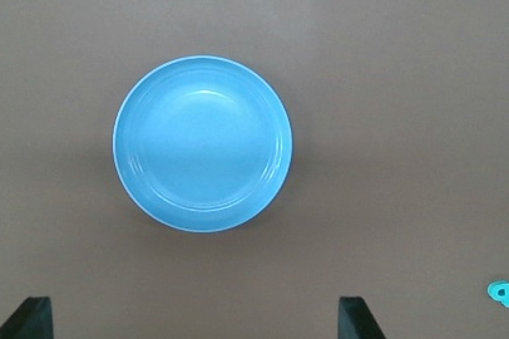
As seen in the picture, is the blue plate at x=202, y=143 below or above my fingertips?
Above
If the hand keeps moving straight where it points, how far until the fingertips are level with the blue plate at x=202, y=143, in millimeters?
About 389 millimeters
